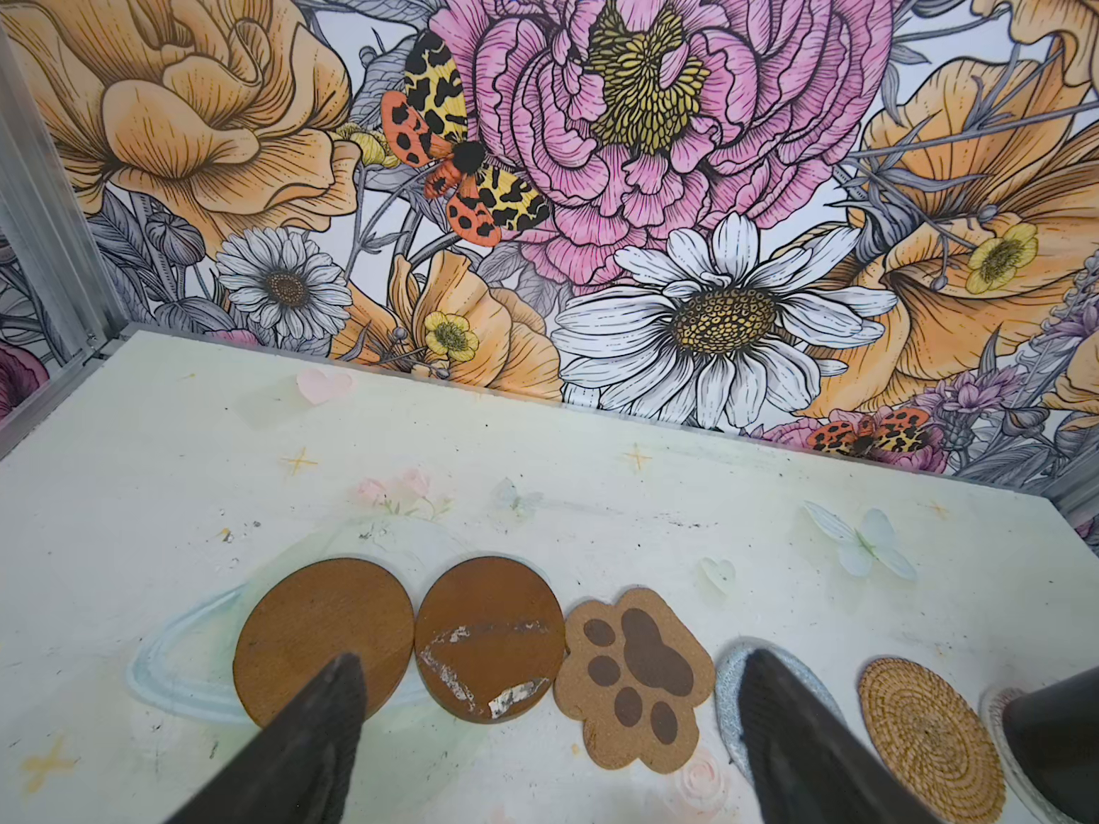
<question>How far does the camera sit from the tan paw-print coaster at x=635, y=677? Answer in a sentence.</question>
<answer>Measured from the camera, the tan paw-print coaster at x=635, y=677 is 35.1 cm away.</answer>
<question>With the gripper opened to 5 cm, will the tan paw-print coaster at x=635, y=677 fit between the fingers?</question>
<answer>no</answer>
<question>Estimate depth: the tan woven round at x=928, y=733. Answer in a sentence.</question>
<answer>The photo places the tan woven round at x=928, y=733 at a depth of 37.3 cm.</answer>
<question>In three-dimensional space, how far apart are the tan woven round at x=928, y=733 and the tan paw-print coaster at x=635, y=677? Answer in a sentence.</question>
<answer>Taking depth into account, the tan woven round at x=928, y=733 and the tan paw-print coaster at x=635, y=677 are 23.9 cm apart.</answer>
